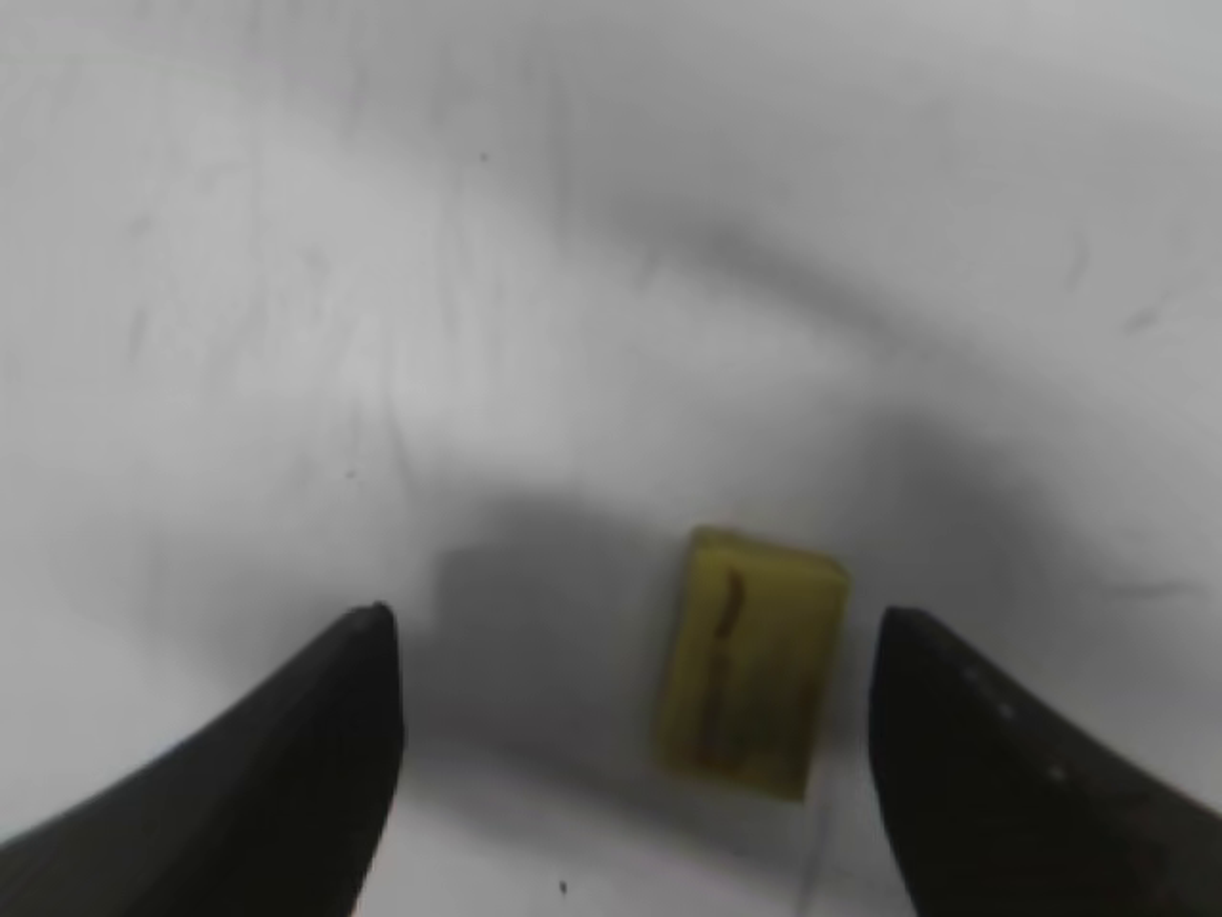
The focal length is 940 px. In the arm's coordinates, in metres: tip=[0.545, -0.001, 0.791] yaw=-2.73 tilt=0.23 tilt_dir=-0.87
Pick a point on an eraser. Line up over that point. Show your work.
Eraser: pixel (749, 661)
Spot straight below the gripper: (636, 616)
Error right in the picture ~ 0.016 m
Error up in the picture ~ -0.003 m
Picture right, in the arm's axes = (cos(yaw), sin(yaw)) = (cos(-2.73), sin(-2.73)) = (-0.916, -0.400)
Picture up, in the arm's axes = (-sin(yaw), cos(yaw)) = (0.400, -0.916)
Move = error right * picture right + error up * picture up = 0.016 * (-0.916, -0.400) + (-0.003) * (0.400, -0.916) = (-0.016, -0.004) m
Goal = tip + move = (0.545, -0.001) + (-0.016, -0.004) = (0.529, -0.005) m
Distance to move = sqrt((-0.016)**2 + (-0.004)**2) = 0.016 m
Lined up to begin with (within 0.02 m)? 0.016 < 0.02, so yes
